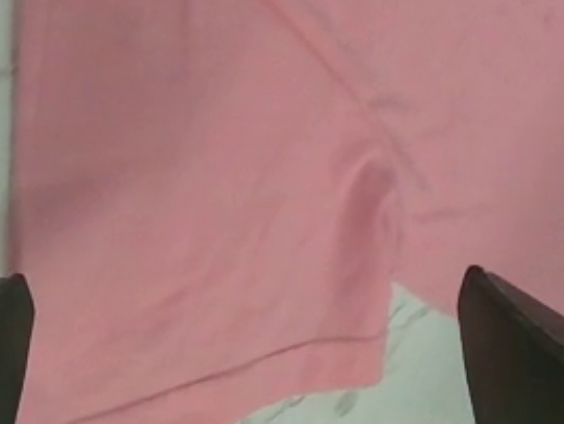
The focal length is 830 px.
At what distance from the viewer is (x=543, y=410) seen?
0.107 m

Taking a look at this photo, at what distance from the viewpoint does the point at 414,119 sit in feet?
1.093

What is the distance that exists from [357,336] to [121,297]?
0.417 ft

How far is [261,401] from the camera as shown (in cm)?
32.9

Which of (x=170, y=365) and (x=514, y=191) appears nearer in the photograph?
(x=170, y=365)

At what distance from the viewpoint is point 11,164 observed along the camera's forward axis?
0.221m

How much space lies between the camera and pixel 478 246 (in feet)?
1.315

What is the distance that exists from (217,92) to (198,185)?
0.031m

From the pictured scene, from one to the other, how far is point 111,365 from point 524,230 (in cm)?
24.1

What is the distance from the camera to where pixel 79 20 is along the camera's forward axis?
21.8cm

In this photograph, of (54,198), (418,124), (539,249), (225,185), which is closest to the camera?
(54,198)

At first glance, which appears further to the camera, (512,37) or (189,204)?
(512,37)

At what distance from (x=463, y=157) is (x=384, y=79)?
7.2 centimetres

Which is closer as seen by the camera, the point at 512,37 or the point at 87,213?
the point at 87,213

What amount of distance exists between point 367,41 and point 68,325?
14.3cm

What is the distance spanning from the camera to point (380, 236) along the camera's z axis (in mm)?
343

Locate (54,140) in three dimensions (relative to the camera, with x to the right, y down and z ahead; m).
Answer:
(-0.063, -0.020, 0.226)

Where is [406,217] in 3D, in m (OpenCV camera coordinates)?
(0.052, 0.002, 0.353)

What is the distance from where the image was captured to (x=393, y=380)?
0.393 metres

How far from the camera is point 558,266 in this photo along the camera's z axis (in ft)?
1.538

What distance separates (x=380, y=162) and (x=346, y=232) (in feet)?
0.100

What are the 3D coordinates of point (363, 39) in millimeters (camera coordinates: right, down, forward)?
(29, -62, 296)

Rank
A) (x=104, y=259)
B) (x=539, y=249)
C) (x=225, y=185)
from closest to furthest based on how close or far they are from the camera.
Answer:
(x=104, y=259)
(x=225, y=185)
(x=539, y=249)
